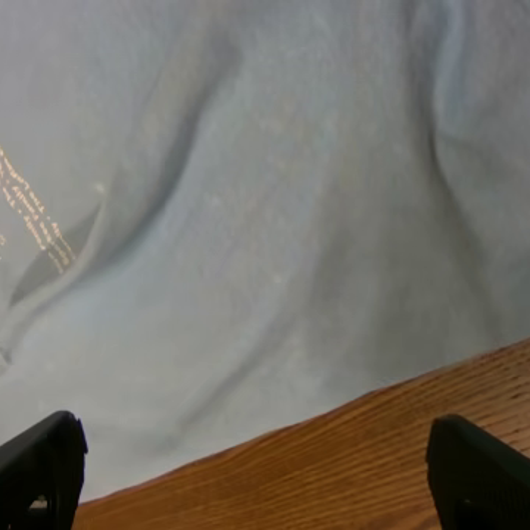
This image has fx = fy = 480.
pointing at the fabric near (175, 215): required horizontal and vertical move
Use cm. 3.4 to the left, then 0.5 up
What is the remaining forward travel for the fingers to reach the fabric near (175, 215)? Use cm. 12.1
